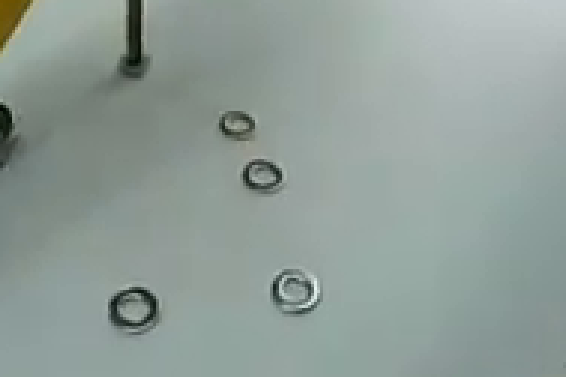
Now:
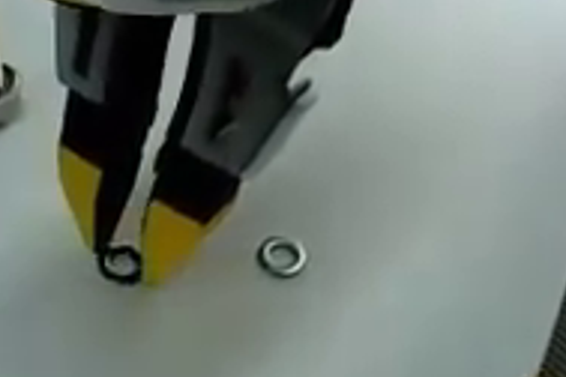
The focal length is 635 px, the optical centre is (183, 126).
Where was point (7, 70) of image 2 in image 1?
[2, 109]
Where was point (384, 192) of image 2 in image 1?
[399, 213]
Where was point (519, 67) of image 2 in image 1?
[529, 68]
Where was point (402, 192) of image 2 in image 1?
[417, 212]
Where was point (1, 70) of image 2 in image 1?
out of view
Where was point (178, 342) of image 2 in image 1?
out of view
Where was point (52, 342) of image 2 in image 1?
out of view
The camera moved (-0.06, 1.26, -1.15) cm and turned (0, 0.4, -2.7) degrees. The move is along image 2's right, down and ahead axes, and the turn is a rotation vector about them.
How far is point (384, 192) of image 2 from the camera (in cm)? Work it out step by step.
Same point in image 1: (399, 213)
Lens distortion: too large to triangulate
Estimated depth ≈ 28.1 cm
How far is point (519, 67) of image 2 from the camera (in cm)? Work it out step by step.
Same point in image 1: (529, 68)
Lens distortion: too large to triangulate
Estimated depth ≈ 37.7 cm
